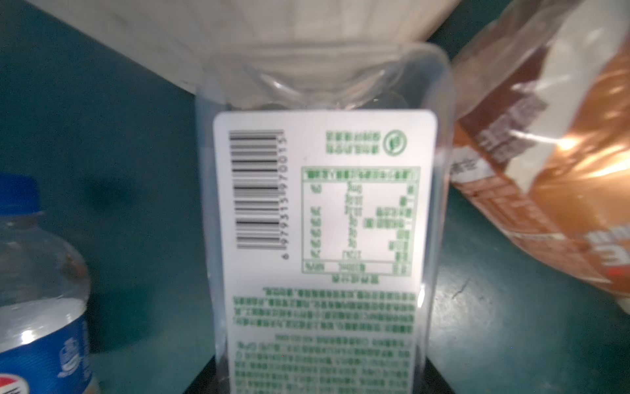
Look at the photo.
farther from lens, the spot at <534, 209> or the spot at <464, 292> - The spot at <464, 292>.
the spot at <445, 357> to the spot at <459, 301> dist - 3 cm.
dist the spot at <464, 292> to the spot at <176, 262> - 16 cm.
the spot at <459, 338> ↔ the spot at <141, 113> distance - 21 cm.
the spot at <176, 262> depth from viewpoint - 13 cm.
